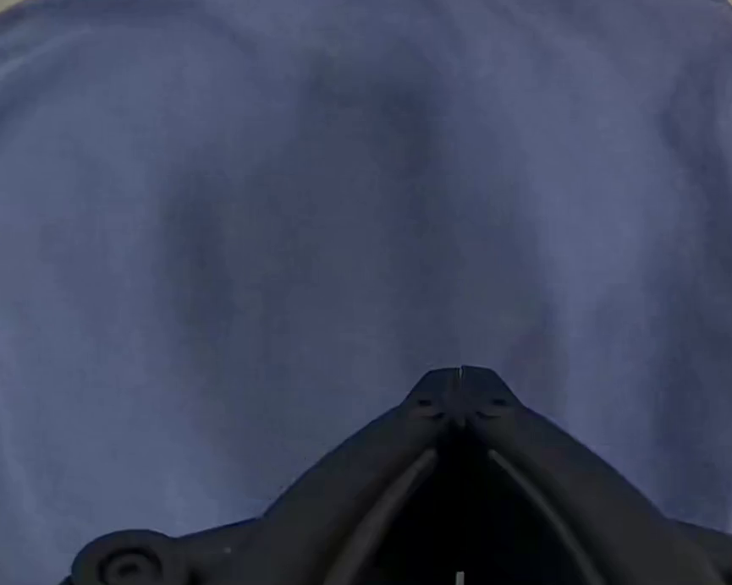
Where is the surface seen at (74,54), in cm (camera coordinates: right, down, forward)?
(-15.4, -10.7, 19.7)

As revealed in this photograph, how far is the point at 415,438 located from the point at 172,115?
0.159 meters

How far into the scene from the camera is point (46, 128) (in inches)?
7.71

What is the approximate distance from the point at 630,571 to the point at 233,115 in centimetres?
18.2

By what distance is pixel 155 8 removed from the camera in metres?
0.187

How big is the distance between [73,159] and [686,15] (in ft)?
0.884

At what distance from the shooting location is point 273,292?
0.169 metres

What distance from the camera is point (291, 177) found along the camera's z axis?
171 mm

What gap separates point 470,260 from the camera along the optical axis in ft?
0.496

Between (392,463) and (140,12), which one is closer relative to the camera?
(392,463)

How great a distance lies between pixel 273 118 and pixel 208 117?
1.09 inches

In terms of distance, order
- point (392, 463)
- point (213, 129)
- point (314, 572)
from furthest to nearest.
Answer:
point (213, 129), point (392, 463), point (314, 572)

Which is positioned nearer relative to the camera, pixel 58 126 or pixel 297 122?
pixel 297 122

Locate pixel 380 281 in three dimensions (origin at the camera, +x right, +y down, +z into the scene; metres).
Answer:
(0.005, -0.003, 0.159)

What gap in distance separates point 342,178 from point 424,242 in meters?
0.038

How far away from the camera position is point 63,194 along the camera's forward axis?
18.9 cm

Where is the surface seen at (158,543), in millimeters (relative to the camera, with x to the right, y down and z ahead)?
(-32, 39, 64)

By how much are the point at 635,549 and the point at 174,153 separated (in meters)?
0.189

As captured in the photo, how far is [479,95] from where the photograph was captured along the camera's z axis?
0.508 feet

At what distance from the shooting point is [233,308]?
0.171 meters

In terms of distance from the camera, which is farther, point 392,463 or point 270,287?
point 270,287

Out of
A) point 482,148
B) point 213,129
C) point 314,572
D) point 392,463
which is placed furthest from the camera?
point 213,129

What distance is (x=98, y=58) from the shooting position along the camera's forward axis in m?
0.193
